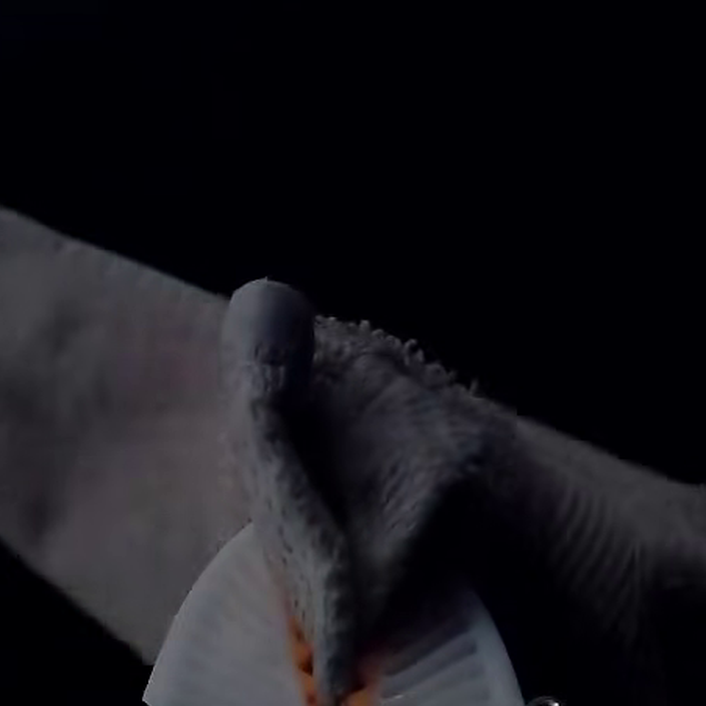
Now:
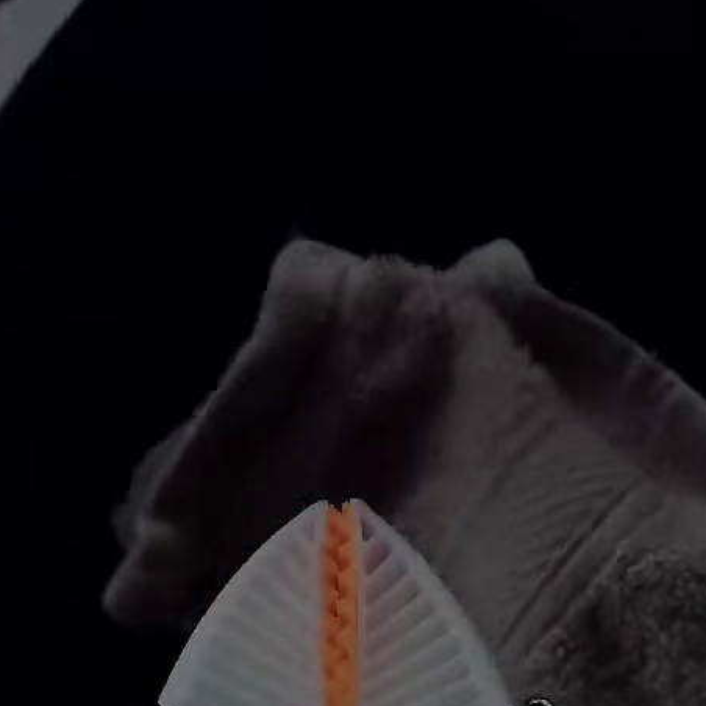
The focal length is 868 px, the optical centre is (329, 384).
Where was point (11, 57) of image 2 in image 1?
out of view
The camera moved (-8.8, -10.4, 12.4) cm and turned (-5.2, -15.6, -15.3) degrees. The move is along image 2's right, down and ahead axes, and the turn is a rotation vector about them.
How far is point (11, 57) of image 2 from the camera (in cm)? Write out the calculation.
In image 1: out of view, so can't triangulate
Estimated depth ≈ 53.7 cm
